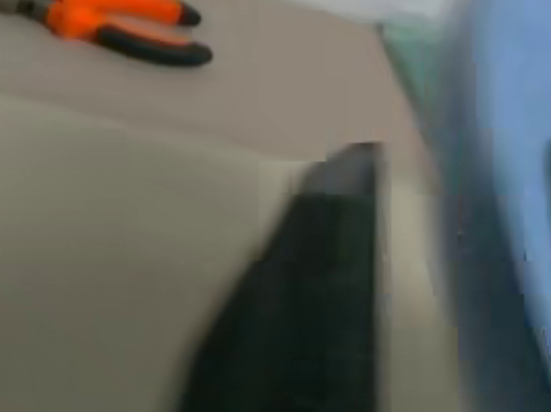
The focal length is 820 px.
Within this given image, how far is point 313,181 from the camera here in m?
0.09

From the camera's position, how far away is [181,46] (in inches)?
18.31

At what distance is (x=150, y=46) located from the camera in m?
0.45

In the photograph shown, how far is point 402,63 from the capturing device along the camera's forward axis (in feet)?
1.89

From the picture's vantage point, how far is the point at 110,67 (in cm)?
44.2

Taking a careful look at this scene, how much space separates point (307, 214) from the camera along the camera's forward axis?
3.21 inches
